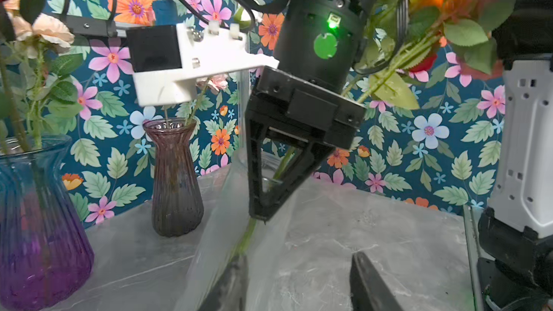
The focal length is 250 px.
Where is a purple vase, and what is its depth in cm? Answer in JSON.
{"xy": [45, 254], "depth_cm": 35.9}
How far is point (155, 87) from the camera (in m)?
0.149
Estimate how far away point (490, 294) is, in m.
0.375
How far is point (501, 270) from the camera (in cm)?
35.5
